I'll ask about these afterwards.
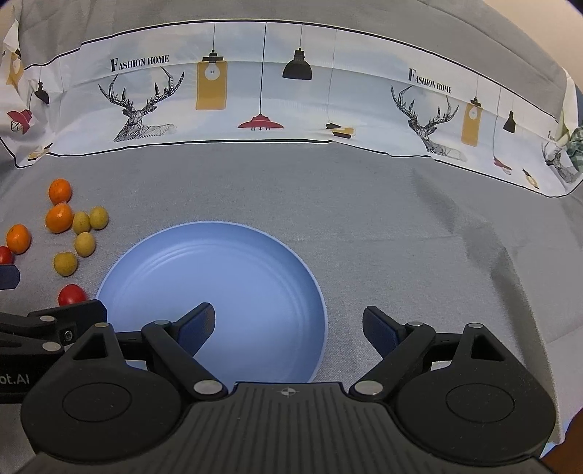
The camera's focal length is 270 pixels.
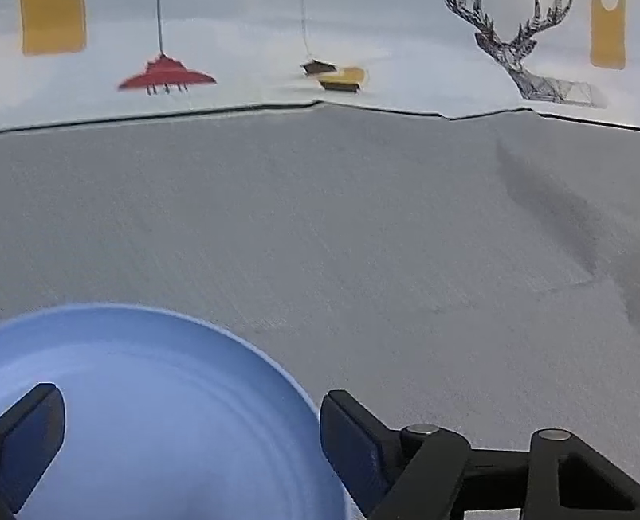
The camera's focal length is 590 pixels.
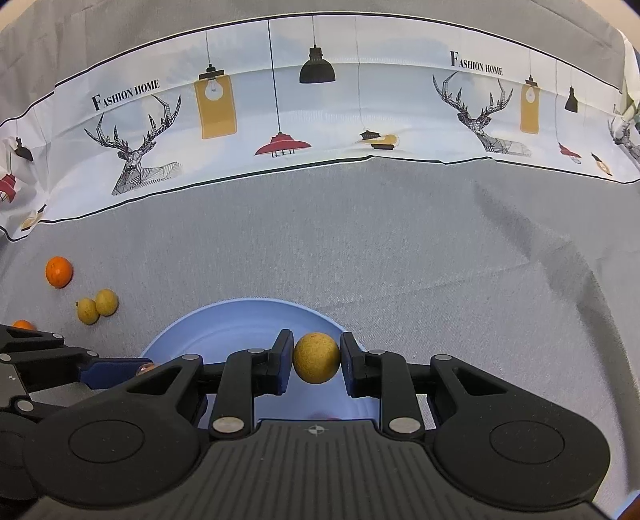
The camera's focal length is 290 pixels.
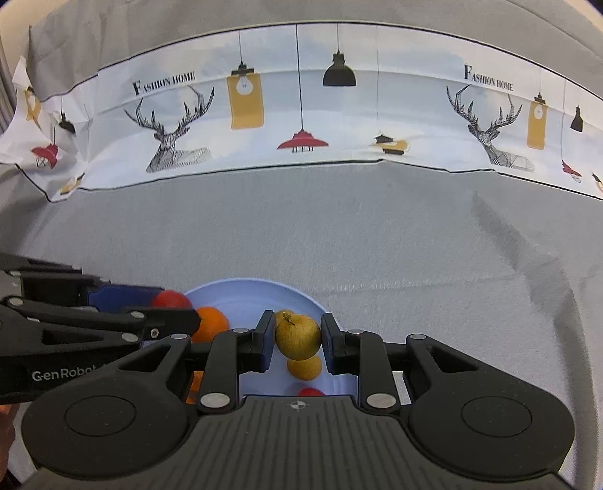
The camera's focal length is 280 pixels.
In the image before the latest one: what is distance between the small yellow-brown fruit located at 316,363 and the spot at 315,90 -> 0.441 m
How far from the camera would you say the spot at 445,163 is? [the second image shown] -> 0.434 m
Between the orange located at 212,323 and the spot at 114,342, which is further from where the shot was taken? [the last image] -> The orange located at 212,323
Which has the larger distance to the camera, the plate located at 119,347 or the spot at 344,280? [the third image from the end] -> The spot at 344,280
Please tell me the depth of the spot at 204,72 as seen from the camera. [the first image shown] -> 0.440 m
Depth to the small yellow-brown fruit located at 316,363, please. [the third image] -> 0.130 m
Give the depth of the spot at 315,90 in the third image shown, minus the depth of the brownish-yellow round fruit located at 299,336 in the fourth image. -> 0.295 m
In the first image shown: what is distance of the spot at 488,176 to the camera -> 0.481 m
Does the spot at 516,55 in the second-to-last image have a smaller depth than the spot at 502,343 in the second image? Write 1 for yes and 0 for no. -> 0
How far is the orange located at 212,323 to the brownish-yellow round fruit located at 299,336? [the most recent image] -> 0.125 m
